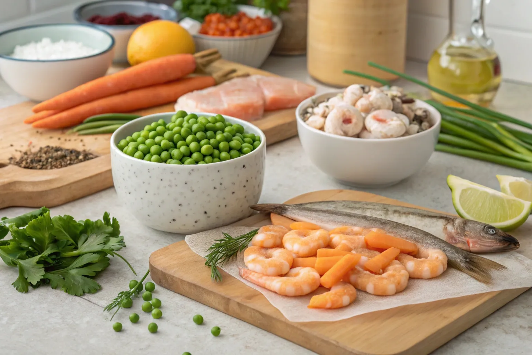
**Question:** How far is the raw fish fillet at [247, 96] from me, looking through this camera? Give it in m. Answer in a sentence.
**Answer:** From where the picture was taken, the raw fish fillet at [247, 96] is about 1.097 m away.

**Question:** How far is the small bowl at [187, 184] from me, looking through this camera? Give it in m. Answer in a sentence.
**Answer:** From where the picture was taken, the small bowl at [187, 184] is about 0.848 m away.

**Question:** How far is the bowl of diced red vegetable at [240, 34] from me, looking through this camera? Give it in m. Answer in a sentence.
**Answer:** From where the picture was taken, the bowl of diced red vegetable at [240, 34] is about 1.283 m away.

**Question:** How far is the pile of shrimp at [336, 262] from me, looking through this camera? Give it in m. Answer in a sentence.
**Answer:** From where the picture was taken, the pile of shrimp at [336, 262] is about 0.787 m away.

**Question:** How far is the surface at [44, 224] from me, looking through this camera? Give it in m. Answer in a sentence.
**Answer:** From where the picture was taken, the surface at [44, 224] is about 0.812 m away.

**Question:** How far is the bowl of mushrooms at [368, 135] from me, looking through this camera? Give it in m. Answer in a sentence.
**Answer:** From where the picture was taken, the bowl of mushrooms at [368, 135] is about 0.933 m away.

